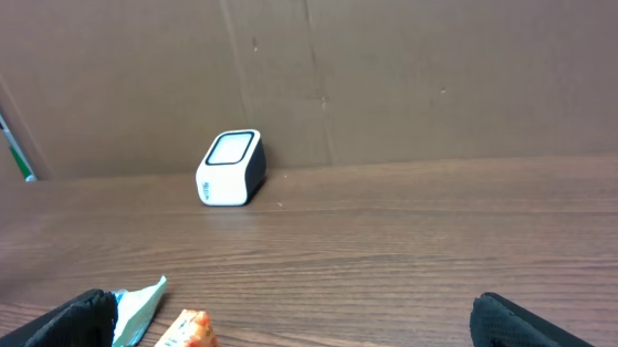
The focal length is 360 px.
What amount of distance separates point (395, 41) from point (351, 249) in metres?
0.32

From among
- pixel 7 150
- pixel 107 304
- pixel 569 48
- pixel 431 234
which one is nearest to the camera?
pixel 107 304

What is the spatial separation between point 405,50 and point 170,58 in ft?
1.37

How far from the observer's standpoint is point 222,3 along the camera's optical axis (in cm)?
58.7

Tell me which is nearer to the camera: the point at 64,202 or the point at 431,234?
the point at 431,234

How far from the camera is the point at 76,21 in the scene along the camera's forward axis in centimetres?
68.6

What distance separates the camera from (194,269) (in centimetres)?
43.6

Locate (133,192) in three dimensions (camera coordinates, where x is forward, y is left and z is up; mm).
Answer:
(701, 349, -38)

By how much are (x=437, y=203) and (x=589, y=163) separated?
0.23m

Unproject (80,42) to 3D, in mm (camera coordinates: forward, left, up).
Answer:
(704, 458, 262)

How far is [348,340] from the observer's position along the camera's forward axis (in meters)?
0.30

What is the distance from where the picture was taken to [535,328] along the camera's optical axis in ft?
0.24

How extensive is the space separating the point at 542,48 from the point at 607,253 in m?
0.29

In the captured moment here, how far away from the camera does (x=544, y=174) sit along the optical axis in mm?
498

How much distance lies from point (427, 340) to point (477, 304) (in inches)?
8.98

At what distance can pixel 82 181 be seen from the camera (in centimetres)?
82.4

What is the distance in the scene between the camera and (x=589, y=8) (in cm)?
46.0

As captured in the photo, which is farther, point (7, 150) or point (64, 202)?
point (7, 150)

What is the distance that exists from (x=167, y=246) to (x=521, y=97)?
55.0 centimetres

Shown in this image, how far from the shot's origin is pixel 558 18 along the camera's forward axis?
473mm

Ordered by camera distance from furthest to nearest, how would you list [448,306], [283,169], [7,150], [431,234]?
[7,150] > [283,169] > [431,234] > [448,306]

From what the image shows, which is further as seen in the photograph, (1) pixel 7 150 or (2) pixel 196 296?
(1) pixel 7 150

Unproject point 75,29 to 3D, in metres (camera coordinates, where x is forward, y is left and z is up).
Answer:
(0.694, 0.461, 0.285)
